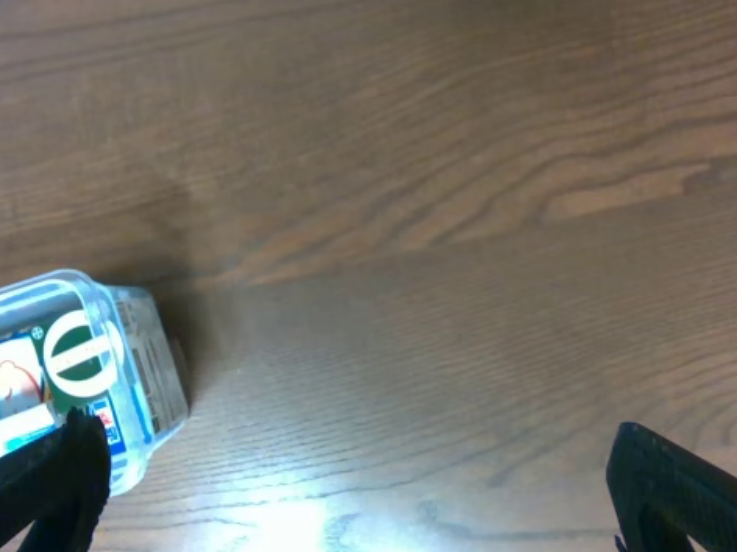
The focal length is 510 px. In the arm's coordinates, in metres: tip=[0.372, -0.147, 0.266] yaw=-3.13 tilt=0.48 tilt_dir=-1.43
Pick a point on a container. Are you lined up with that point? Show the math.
Container: pixel (86, 322)
Where the gripper would land: (385, 340)
Offset right in the picture ≈ -0.183 m
Offset up in the picture ≈ 0.015 m
Picture right, in the arm's axes = (cos(yaw), sin(yaw)) = (cos(-3.13), sin(-3.13)) = (-1.000, -0.012)
Picture up, in the arm's axes = (-sin(yaw), cos(yaw)) = (0.012, -1.000)
Move = offset right × picture right + offset up × picture up = -0.183 × (-1.000, -0.012) + 0.015 × (0.012, -1.000) = (0.183, -0.013) m
Goal = tip + move = (0.372, -0.147) + (0.183, -0.013) = (0.555, -0.160) m
Length of the move = √(0.183² + (-0.013)²) = 0.183 m
Lined up (within 0.02 m)? 0.183 ≥ 0.02, so no
